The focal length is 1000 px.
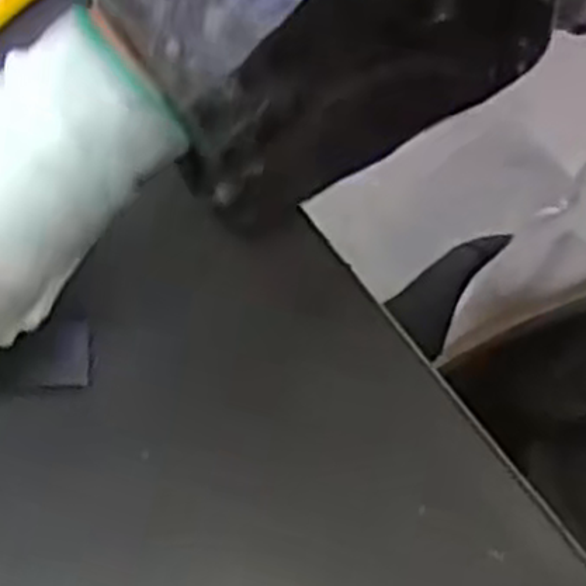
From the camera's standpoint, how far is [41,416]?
0.353m

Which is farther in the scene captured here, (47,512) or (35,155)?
(47,512)

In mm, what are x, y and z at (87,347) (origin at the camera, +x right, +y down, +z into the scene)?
(-74, 20, 357)

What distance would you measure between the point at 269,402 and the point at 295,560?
0.055 m

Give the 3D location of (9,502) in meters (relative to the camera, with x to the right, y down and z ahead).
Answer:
(-0.102, 0.075, 0.346)

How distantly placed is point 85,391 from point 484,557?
150 millimetres

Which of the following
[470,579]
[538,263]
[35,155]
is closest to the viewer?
[35,155]

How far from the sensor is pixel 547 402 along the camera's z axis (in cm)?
36.5

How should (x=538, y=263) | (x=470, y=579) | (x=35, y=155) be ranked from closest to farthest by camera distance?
(x=35, y=155), (x=470, y=579), (x=538, y=263)

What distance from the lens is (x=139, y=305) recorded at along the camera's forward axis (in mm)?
357

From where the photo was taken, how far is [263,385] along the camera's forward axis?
35.3 centimetres

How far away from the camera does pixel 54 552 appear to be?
34.1cm

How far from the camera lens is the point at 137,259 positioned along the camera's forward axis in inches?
13.89

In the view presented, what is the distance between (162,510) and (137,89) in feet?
0.483

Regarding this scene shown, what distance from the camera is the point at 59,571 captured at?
34.0cm

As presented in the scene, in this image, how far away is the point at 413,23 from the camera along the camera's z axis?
0.328 metres

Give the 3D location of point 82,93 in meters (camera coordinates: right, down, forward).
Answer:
(-0.059, -0.056, 0.284)

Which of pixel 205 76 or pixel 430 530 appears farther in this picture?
pixel 430 530

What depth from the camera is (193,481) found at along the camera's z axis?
0.349 meters

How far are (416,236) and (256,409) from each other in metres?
0.788

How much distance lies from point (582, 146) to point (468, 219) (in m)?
0.133

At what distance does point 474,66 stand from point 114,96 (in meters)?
0.132

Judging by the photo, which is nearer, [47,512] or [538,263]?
[47,512]
